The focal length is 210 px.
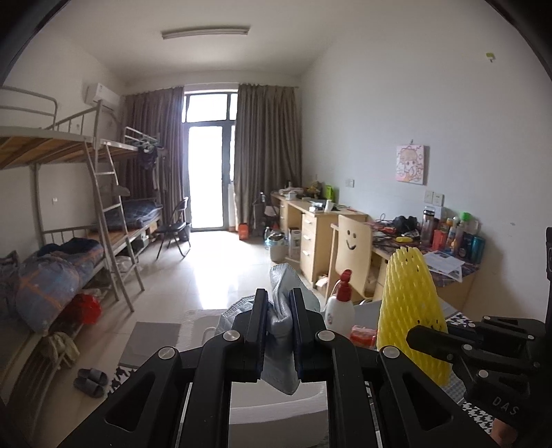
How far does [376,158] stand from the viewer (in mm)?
1720

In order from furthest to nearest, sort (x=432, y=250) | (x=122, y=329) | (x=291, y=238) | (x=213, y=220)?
(x=213, y=220), (x=291, y=238), (x=122, y=329), (x=432, y=250)

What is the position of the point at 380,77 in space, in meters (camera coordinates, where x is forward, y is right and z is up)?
(1.374, 0.960, 1.519)

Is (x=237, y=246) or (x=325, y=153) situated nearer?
(x=325, y=153)

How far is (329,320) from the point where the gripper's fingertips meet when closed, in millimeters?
269

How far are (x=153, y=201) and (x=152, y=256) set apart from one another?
1.098 m

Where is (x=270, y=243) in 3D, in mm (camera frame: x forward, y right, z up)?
(2633, -86, -43)

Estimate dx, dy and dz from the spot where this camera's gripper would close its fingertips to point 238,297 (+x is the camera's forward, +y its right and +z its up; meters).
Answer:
(1.768, -0.358, -0.495)

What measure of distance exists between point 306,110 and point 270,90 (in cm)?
78.2

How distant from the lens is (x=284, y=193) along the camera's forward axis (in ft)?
10.014

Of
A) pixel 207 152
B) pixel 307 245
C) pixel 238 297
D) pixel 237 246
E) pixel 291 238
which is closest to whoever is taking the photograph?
pixel 238 297

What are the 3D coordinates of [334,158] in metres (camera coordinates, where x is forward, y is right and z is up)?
(2.530, 0.732, 1.053)

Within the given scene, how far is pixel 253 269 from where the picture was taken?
95.80 inches

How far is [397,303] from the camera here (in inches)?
5.14

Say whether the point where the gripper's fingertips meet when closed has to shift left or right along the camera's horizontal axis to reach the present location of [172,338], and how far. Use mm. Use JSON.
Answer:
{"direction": "left", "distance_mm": 242}

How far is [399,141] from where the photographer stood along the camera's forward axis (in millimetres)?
1391

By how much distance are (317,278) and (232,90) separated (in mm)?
3457

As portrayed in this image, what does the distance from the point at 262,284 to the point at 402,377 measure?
2145 millimetres

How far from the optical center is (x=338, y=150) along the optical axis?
93.96 inches

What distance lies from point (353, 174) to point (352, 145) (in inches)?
12.89

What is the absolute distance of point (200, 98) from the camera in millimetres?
3074

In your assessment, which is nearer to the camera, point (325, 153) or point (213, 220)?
point (325, 153)

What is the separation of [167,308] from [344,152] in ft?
8.151

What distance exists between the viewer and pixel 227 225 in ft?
12.701

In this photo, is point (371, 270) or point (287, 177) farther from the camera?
point (287, 177)

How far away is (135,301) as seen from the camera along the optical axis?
1.608m

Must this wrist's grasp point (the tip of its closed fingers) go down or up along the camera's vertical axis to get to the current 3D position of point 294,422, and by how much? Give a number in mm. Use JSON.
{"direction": "down", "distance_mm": 131}
